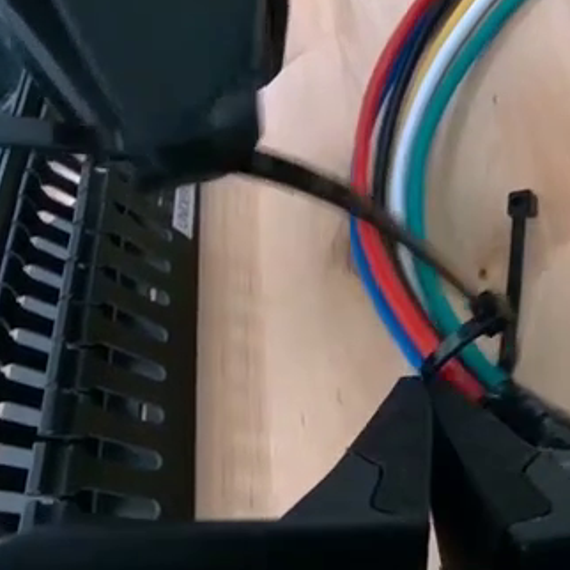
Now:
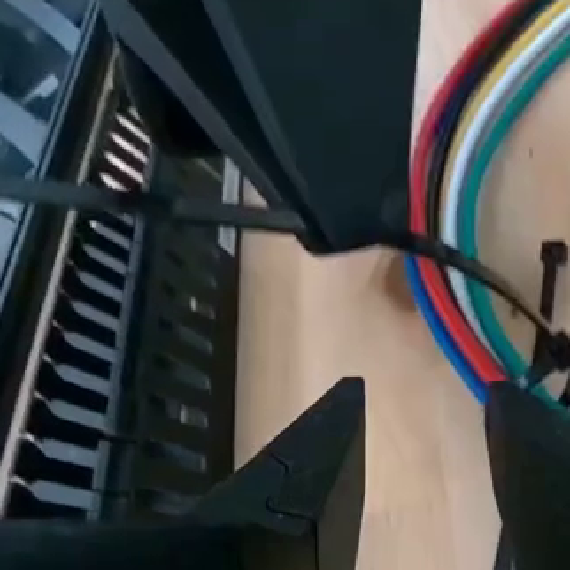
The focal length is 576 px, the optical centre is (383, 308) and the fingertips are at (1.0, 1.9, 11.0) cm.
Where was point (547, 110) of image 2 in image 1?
[511, 54]
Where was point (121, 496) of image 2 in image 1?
[60, 500]
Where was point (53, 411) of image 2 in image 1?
out of view
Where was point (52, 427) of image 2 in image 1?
out of view
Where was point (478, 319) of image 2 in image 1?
[421, 285]
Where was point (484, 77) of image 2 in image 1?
[438, 25]
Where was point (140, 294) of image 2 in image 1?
[79, 277]
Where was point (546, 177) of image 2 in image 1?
[512, 125]
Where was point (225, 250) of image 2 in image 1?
[180, 231]
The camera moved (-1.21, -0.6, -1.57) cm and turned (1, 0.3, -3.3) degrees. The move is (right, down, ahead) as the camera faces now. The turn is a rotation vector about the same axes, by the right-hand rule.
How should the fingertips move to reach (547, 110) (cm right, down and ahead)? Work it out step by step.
Match in image 1: (511, 54)
Lens distortion: small
Corrected for the turn = (511, 54) rotated by (-1, -0.3, 3.3) degrees = (521, 74)
Shift in y = 74 - 110 = -36 px
Pixels from centre = 74 - 308 = -234 px
Depth = (focal length · move down - pixels from centre · move ahead) / shift = (576 · (-0.6) - (-234) · (-1.57)) / (-36) = (-345.6 - 367.38) / (-36) = -712.98 / (-36) = 19.8 cm
Right of the camera = (x - centre x) · depth / focal length = (547 - 383) · 19.8 / 576 = 5.6 cm
Down from the camera = (y - centre y) · depth / focal length = (110 - 308) · 19.8 / 576 = -6.8 cm
Offset = (right, down, depth) - fingertips = (5.6, -6.8, 19.8) - (1.0, 1.9, 11.0) = (4.6, -8.7, 8.8) cm
Between the fingers? no
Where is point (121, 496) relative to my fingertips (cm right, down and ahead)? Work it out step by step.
Match in image 1: (60, 500)
Lens distortion: small
Corrected for the turn = (60, 500) rotated by (-1, -0.3, 3.3) degrees = (43, 493)
Shift in x = 43 - 121 = -78 px
Pixels from centre = 43 - 383 = -340 px
Depth = (focal length · move right - pixels from centre · move ahead) / shift = (576 · (-1.21) - (-340) · (-1.57)) / (-78) = (-696.96 - 533.8) / (-78) = -1230.76 / (-78) = 15.8 cm
Right of the camera = (x - centre x) · depth / focal length = (121 - 383) · 15.8 / 576 = -7.2 cm
Down from the camera = (y - centre y) · depth / focal length = (496 - 308) · 15.8 / 576 = 5.2 cm
Offset = (right, down, depth) - fingertips = (-7.2, 5.2, 15.8) - (1.0, 1.9, 11.0) = (-8.2, 3.3, 4.8) cm
Between the fingers? no
